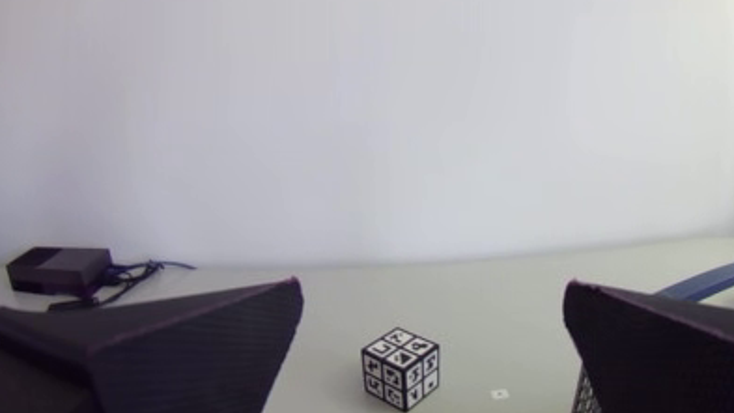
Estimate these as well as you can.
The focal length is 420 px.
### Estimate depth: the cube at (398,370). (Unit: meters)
0.403 meters

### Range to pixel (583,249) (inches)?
31.5 inches

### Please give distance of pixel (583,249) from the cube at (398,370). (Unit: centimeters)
58.2 centimeters

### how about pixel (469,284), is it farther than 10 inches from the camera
yep

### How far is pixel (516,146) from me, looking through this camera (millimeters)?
742 millimeters

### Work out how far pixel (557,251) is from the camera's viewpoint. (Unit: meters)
0.799 meters

